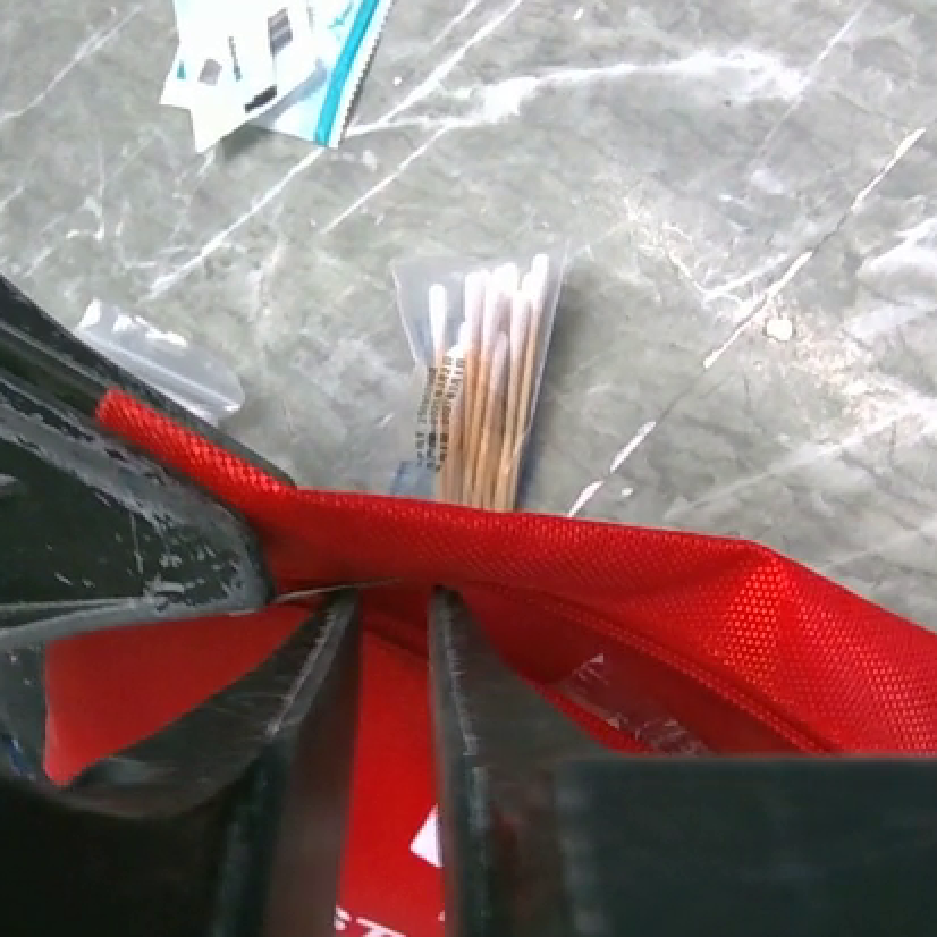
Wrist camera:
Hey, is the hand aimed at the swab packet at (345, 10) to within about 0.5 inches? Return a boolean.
false
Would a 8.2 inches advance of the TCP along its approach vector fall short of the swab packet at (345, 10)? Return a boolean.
true
